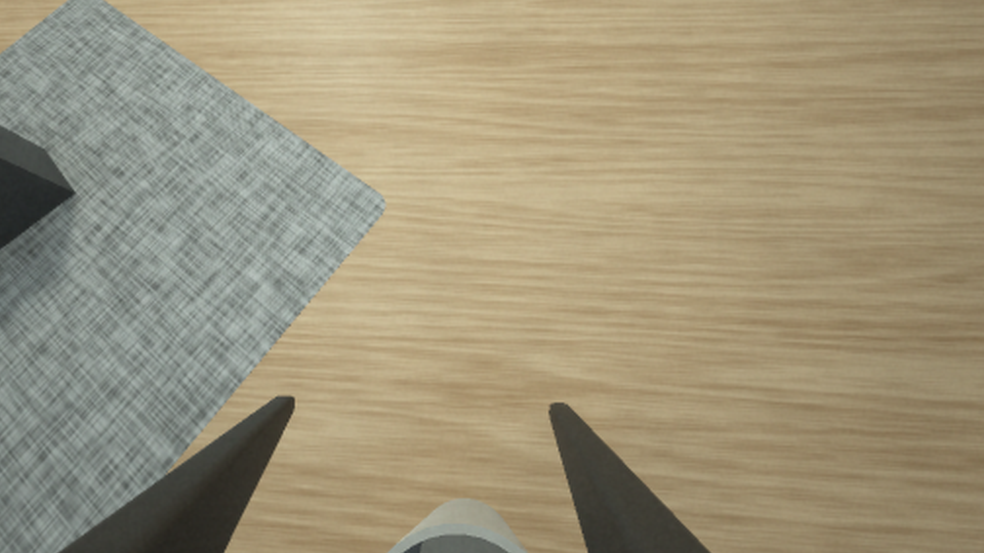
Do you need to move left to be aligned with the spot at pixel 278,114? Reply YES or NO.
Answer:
YES
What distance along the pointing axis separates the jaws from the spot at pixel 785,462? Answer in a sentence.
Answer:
Only counting the approach direction, the spot at pixel 785,462 is forward of the fingertip plane by 6.1 centimeters.
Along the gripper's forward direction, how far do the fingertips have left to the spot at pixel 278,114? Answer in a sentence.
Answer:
In the pointing direction, the distance still to close between the jaws and the spot at pixel 278,114 is 17.3 centimeters.
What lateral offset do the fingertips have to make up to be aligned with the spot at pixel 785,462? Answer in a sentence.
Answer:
For the fingers to line up with the spot at pixel 785,462, the hand should shift 17.3 centimeters to the right.
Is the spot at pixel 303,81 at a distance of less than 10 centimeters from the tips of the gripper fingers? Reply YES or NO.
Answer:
NO
